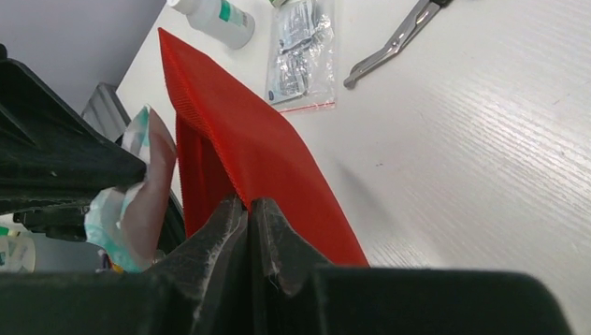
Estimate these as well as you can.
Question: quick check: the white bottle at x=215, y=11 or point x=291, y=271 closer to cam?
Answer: point x=291, y=271

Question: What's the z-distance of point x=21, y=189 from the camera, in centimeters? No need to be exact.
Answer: approx. 13 cm

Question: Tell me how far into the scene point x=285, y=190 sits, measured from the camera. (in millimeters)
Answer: approx. 185 mm

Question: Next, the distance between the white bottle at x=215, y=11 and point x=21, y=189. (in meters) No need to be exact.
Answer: approx. 0.34 m

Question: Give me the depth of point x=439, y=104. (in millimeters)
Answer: approx. 321 mm

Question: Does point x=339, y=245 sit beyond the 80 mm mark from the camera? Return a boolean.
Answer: true

